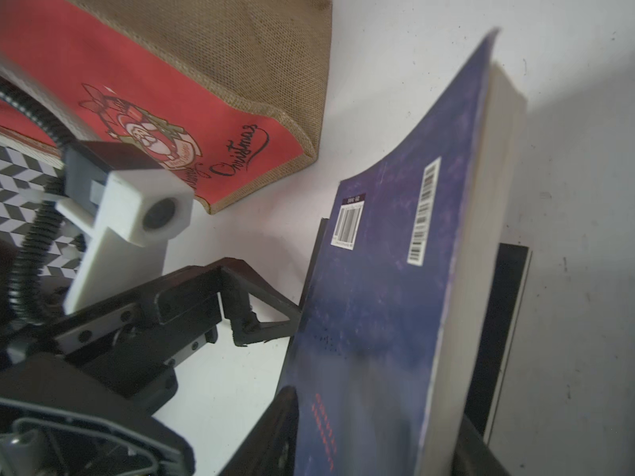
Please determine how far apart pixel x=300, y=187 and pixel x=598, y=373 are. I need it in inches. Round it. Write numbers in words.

Nine inches

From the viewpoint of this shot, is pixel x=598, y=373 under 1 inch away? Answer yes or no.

No

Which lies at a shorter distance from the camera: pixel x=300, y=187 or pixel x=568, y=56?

Pixel x=568, y=56

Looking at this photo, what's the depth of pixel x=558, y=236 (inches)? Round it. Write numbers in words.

Four inches

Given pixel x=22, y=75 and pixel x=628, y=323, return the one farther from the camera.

Pixel x=22, y=75

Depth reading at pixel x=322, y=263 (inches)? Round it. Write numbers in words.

Seven inches

